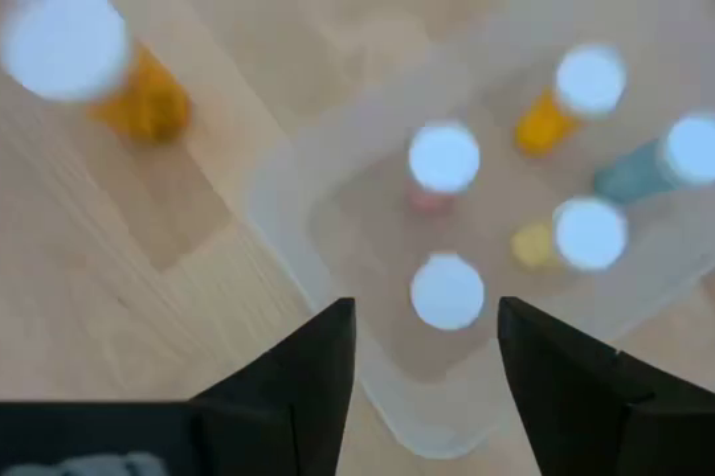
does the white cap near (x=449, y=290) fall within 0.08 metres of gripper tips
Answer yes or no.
Yes.
